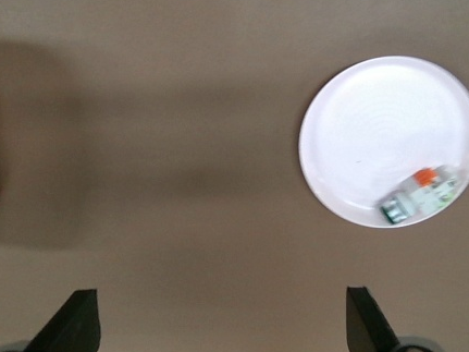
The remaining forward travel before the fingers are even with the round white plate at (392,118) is 28.8 cm.
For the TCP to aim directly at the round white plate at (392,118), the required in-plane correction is 16.4 cm to the right and 5.2 cm up.
